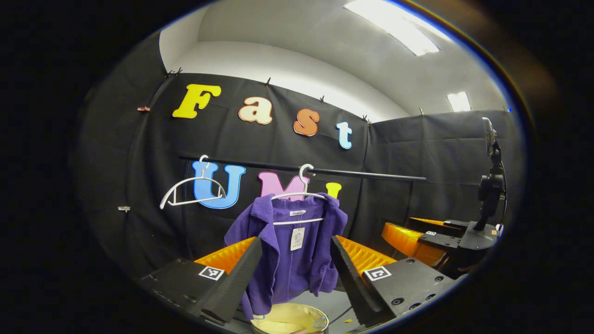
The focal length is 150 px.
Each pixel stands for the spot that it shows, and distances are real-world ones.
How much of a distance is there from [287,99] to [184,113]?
31.39 inches

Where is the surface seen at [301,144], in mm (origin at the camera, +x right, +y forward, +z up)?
(40, 1075, 209)

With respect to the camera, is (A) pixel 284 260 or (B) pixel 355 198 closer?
(A) pixel 284 260

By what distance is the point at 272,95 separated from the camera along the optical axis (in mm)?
1016

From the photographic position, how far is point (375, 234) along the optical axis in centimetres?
104.0

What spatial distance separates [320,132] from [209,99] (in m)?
0.901

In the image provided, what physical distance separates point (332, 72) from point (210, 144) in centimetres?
193.9

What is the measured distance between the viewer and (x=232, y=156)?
0.877 meters

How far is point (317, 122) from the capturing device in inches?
44.64

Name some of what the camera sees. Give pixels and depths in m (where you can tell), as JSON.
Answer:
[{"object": "single purple ribbed knit cardigan", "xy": [297, 259], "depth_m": 0.422}, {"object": "black horizontal rail", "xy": [362, 174]}, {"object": "round pale yellow laundry hamper", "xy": [290, 320]}]

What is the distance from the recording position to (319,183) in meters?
1.057

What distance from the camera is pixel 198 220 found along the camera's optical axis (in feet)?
2.447

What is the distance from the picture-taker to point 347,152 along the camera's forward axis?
1211 millimetres

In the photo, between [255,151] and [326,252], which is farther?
[255,151]

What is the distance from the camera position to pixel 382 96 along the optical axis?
77.09 inches

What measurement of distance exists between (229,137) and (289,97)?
609mm

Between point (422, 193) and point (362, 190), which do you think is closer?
point (422, 193)

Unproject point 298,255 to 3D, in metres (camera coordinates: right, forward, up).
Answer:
(0.006, 0.427, -0.333)
